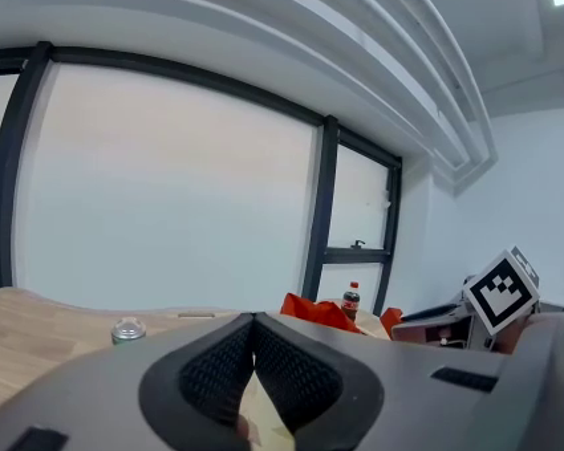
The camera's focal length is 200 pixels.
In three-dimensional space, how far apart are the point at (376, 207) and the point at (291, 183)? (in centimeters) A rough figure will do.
about 86 centimeters
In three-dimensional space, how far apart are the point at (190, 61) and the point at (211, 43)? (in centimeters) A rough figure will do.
about 18 centimeters
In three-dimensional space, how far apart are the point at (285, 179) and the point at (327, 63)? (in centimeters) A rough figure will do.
about 66 centimeters
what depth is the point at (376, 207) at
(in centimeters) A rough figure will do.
about 163 centimeters
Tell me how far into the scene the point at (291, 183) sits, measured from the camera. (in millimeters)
about 1194 millimeters
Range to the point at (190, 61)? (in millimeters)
about 719 millimeters
